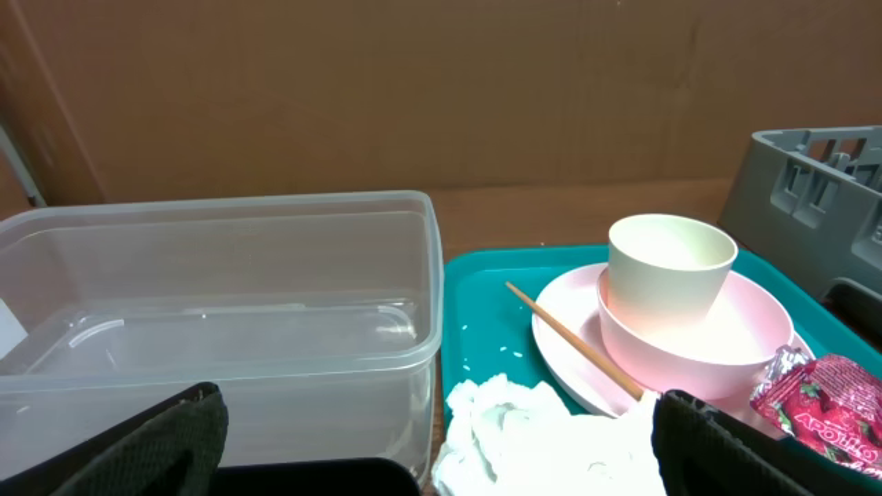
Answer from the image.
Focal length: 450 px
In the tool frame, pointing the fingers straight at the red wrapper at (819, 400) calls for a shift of 0.196 metres right and 0.099 metres down.
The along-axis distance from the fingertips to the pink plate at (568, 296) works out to 0.248 metres.
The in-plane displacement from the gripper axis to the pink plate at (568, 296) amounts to 0.105 metres right and 0.128 metres down.
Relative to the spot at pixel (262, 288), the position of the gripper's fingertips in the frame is lower.
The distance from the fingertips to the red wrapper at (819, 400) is 0.241 metres.
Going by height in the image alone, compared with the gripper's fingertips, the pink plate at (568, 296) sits higher.
